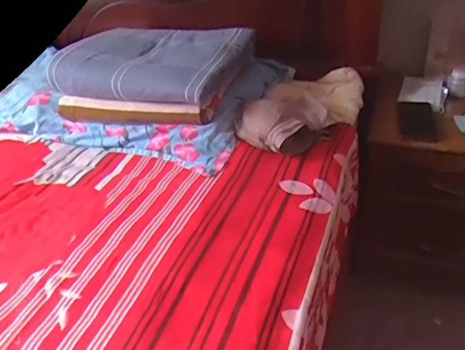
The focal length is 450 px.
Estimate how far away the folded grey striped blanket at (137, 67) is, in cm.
98.5
